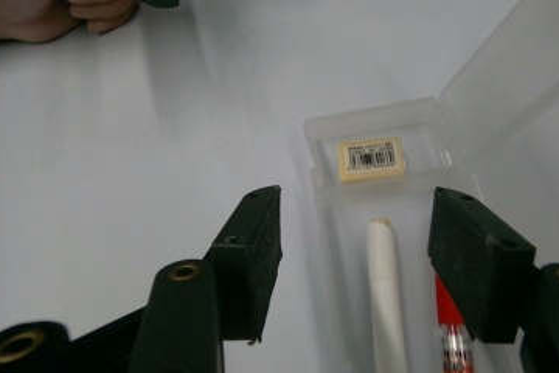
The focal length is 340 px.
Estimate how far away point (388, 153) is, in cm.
17.1
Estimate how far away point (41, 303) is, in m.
0.170
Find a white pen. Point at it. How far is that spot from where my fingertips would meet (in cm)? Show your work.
Where the fingertips would meet: pixel (349, 206), depth ≈ 11.2 cm
White pen: pixel (387, 296), depth ≈ 14.7 cm
Ahead = object depth - fingertip depth = 14.7 - 11.2 = 3.5 cm
Right of the fingertips ≈ 2.0 cm
Down from the fingertips ≈ 4.1 cm
Distance = √(ahead² + right² + down²) = √(3.5² + 2.0² + 4.1²) = 5.7 cm
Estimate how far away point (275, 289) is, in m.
0.161
